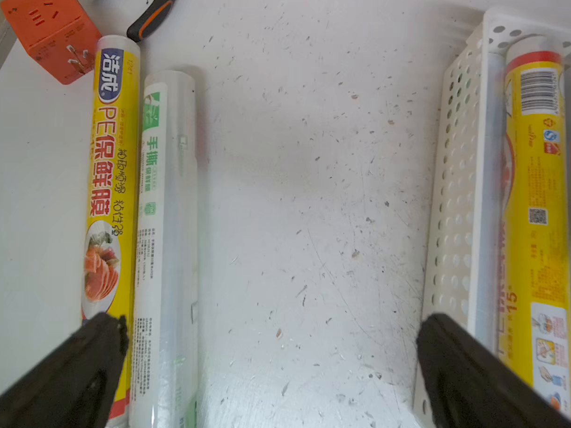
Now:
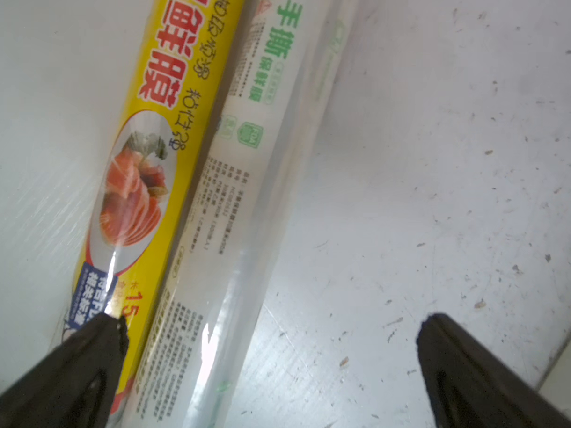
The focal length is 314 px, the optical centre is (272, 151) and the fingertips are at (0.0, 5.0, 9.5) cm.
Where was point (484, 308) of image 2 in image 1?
[359, 254]
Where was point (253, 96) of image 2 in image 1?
[147, 189]
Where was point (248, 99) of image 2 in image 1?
[145, 192]
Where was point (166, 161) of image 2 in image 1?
[113, 243]
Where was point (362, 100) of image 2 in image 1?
[229, 163]
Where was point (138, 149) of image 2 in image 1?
[96, 243]
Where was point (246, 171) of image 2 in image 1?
[153, 227]
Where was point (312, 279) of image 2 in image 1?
[237, 286]
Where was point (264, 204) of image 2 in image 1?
[171, 241]
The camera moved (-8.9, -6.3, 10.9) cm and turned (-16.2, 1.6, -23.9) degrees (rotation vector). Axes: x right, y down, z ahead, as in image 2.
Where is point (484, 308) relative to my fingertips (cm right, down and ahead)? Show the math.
Same point in image 1: (359, 254)
Lens distortion: small
Without the rotation = (359, 254) rotated by (16.2, -1.6, 23.9) degrees = (317, 186)
Parallax in x = 317 - 484 = -167 px
Pixels from centre = 317 - 272 = 45 px
Depth = (focal length * move right - pixels from centre * move ahead) / parallax = (314 * (-8.9) - 45 * 10.9) / (-167) = (-2794.6 - 490.5) / (-167) = -3285.1 / (-167) = 19.7 cm
Right of the camera ≈ 13.4 cm
Down from the camera ≈ 9.2 cm
Offset = (right, down, depth) - fingertips = (13.4, 9.2, 19.7) - (0.0, 5.0, 9.5) = (13.4, 4.2, 10.2) cm
Is that point where the fingertips would close? no
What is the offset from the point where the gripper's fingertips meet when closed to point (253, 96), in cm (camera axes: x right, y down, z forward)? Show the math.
Same point in image 1: (147, 189)
Lens distortion: small
Without the rotation = (147, 189) rotated by (16.2, -1.6, 23.9) degrees = (147, 44)
Parallax in x = 147 - 253 = -106 px
Pixels from centre = 147 - 272 = -125 px
Depth = (focal length * move right - pixels from centre * move ahead) / parallax = (314 * (-8.9) - (-125) * 10.9) / (-106) = (-2794.6 - (-1362.5)) / (-106) = -1432.1 / (-106) = 13.5 cm
Right of the camera ≈ -0.8 cm
Down from the camera ≈ -2.2 cm
Offset = (right, down, depth) - fingertips = (-0.8, -2.2, 13.5) - (0.0, 5.0, 9.5) = (-0.8, -7.2, 4.0) cm
Is that point where the fingertips would close? no
